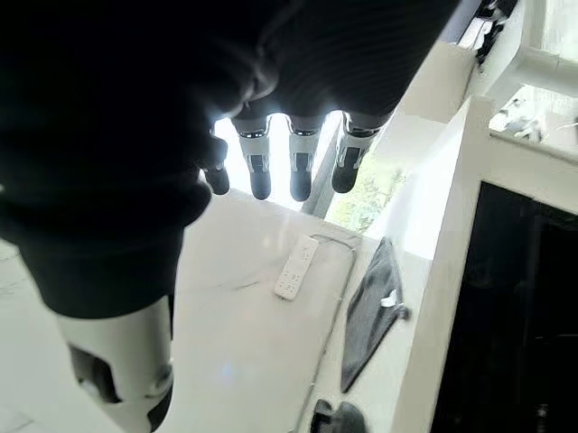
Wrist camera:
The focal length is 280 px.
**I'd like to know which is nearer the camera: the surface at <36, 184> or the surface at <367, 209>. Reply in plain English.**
The nearer to the camera, of the surface at <36, 184> and the surface at <367, 209>, is the surface at <36, 184>.

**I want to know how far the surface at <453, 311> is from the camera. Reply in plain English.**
From the lens, the surface at <453, 311> is about 12.6 inches away.

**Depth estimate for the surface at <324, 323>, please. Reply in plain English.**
The scene depth at the surface at <324, 323> is 33.1 inches.

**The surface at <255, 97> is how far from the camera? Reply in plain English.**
By my estimate, the surface at <255, 97> is 2.9 inches from the camera.

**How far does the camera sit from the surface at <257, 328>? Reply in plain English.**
The surface at <257, 328> has a depth from the camera of 33.0 inches.

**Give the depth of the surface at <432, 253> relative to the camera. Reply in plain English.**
The z-distance from the camera to the surface at <432, 253> is 14.1 inches.

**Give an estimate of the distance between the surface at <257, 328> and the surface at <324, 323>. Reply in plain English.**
The Euclidean distance from the surface at <257, 328> to the surface at <324, 323> measures 7.8 inches.

